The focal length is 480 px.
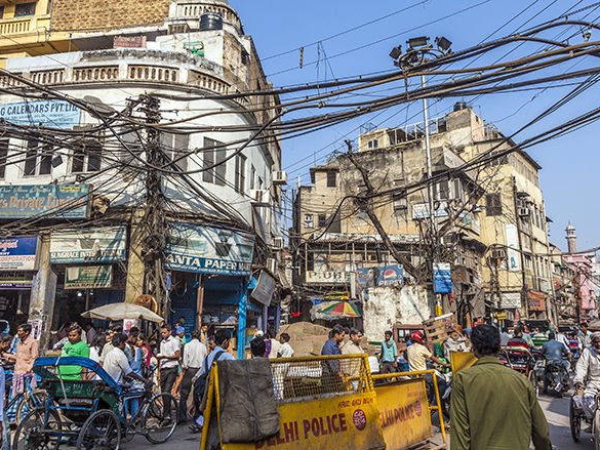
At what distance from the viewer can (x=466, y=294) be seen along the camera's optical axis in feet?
72.8

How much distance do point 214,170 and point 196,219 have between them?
201 centimetres

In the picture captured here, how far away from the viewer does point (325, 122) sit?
7823 millimetres

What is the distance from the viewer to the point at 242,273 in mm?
16935

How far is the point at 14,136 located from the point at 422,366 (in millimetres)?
8837

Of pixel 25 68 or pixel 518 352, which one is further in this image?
pixel 25 68

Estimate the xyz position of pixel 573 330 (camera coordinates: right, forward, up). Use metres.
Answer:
(12.95, 23.03, -5.00)

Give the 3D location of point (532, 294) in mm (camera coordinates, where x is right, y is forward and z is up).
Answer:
(19026, 39716, -5705)

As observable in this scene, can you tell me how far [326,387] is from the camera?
17.2 feet

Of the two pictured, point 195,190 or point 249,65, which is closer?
point 195,190

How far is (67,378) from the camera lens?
643 cm

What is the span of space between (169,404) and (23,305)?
38.7 feet

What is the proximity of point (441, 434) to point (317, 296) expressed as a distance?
22019 mm

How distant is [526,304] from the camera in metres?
38.4

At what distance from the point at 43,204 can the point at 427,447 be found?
13326 millimetres

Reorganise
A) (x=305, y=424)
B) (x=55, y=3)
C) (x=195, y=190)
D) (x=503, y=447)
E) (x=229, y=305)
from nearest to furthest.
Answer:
(x=503, y=447) → (x=305, y=424) → (x=195, y=190) → (x=229, y=305) → (x=55, y=3)

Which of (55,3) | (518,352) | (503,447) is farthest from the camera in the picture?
(55,3)

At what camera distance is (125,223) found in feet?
48.8

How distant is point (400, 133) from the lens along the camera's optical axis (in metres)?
39.3

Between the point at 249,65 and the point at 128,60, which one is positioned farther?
the point at 249,65

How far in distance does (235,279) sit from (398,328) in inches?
248

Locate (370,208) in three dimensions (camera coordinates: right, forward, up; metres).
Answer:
(2.56, 17.42, 0.59)

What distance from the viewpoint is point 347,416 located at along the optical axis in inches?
207
